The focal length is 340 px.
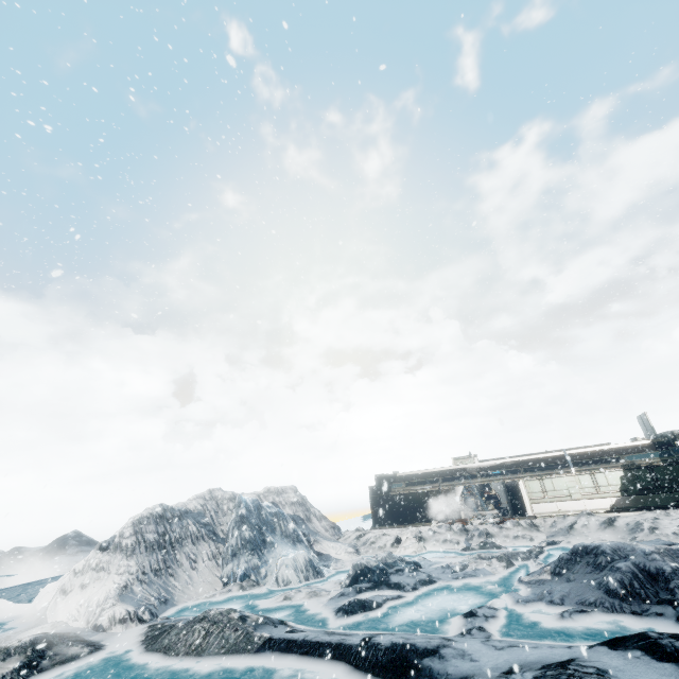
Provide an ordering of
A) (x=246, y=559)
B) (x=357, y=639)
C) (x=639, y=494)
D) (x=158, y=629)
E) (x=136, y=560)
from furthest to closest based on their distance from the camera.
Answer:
(x=639, y=494) → (x=246, y=559) → (x=136, y=560) → (x=158, y=629) → (x=357, y=639)

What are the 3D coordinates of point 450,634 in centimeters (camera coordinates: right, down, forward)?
(367, 978, 1124)

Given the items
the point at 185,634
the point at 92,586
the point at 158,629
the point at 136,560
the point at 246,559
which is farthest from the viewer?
the point at 246,559

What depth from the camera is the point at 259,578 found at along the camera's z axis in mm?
20734

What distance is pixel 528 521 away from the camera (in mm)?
24906

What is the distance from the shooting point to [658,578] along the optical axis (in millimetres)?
11500

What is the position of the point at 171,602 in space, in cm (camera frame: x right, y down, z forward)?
(-902, 1409, 1822)

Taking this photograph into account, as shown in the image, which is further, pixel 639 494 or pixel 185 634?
pixel 639 494

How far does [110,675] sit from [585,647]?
14.9 m

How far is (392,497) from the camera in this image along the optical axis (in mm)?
33219

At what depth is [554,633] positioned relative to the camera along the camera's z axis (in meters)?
10.8

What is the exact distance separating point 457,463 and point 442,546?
1292 cm

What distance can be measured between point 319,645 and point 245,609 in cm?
789

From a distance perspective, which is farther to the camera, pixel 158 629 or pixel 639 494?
pixel 639 494

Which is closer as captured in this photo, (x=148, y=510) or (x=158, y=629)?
(x=158, y=629)

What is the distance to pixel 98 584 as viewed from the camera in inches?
717

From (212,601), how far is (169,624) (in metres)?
4.82

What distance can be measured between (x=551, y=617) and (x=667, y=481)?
67.2 ft

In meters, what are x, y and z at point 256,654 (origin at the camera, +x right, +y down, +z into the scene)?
(-2.77, 10.45, 11.28)

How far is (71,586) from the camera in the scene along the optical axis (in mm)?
18656

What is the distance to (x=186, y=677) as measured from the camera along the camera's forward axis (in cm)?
1081

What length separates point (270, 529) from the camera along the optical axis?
25.8 meters

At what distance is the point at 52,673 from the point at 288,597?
9081 mm
